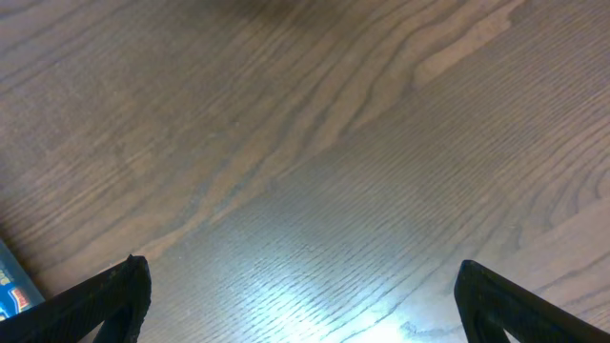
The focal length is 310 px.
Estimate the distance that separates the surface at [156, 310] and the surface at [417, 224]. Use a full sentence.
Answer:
The real-world distance between the surface at [156, 310] and the surface at [417, 224] is approximately 10.1 inches.
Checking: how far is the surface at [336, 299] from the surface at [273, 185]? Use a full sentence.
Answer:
From the surface at [336, 299] to the surface at [273, 185] it is 4.8 inches.
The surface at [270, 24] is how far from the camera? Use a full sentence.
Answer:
The surface at [270, 24] lies at roughly 10.5 inches from the camera.
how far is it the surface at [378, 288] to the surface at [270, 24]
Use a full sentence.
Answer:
A string stretched from the surface at [378, 288] to the surface at [270, 24] would measure 10.1 inches.
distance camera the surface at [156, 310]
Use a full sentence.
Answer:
Along the camera's viewing axis, the surface at [156, 310] is 11.3 inches out.
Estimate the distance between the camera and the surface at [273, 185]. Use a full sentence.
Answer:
The camera sees the surface at [273, 185] at a depth of 11.0 inches.
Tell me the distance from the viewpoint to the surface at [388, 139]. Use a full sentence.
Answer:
From the look of it, the surface at [388, 139] is 10.9 inches from the camera.
